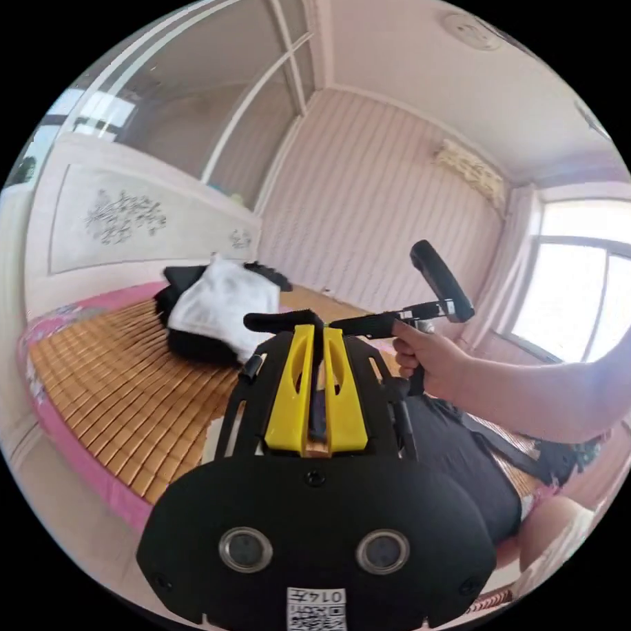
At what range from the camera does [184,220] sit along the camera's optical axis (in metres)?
0.812

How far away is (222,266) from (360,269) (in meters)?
1.496

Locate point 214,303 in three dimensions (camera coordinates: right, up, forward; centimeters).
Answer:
(-22.5, 2.8, 39.9)

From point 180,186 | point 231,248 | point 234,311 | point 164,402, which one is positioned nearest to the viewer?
point 164,402

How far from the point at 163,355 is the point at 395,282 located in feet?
6.203

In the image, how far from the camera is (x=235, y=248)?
56.40 inches

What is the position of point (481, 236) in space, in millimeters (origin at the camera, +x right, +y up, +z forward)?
(1748, 865, 1485)

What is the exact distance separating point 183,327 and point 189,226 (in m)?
0.863

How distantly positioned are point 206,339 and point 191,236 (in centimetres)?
86.0

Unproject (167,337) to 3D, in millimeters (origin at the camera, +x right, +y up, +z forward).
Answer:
(-402, -55, 432)

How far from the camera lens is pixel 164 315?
367mm

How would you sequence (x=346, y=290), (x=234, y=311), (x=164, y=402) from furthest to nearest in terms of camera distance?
(x=346, y=290), (x=234, y=311), (x=164, y=402)

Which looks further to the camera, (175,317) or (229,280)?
(229,280)

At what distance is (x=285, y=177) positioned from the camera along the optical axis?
1.546 meters

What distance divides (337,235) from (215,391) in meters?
1.682

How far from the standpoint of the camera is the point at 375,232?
1678 mm

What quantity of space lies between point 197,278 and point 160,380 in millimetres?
259

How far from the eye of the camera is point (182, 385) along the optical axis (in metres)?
0.326

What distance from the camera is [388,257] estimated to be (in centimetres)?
174.0

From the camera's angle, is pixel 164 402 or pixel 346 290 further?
pixel 346 290

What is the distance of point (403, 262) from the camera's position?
5.716ft

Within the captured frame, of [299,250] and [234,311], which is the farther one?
[299,250]

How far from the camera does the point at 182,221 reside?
0.803 metres
